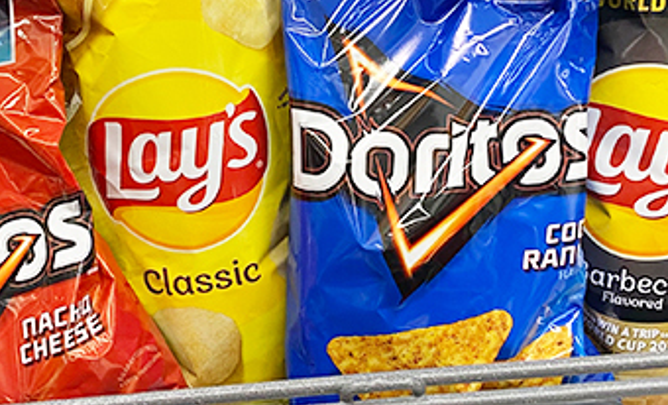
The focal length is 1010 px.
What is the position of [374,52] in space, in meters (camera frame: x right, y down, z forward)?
(0.03, -0.12, 0.80)

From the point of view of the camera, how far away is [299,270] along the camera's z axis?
2.73ft

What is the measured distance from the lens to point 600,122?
847 millimetres

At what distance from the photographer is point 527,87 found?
793 millimetres

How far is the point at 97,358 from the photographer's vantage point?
0.79 m

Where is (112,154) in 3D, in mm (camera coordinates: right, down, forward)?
(-179, -39, 815)

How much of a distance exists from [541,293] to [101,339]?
0.36m

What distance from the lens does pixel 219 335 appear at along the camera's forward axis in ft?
2.92

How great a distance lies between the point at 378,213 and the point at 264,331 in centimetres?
20

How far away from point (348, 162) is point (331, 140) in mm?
22

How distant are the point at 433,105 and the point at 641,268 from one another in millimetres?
244

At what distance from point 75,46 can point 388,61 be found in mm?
252

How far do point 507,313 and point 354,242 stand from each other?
0.14 meters

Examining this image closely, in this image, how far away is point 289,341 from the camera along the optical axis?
0.88 m

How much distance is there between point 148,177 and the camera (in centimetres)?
82

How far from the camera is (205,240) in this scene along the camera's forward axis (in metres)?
0.85

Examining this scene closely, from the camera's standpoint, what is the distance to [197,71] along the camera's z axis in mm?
800

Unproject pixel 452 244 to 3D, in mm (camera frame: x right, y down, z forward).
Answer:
(94, 33, 794)
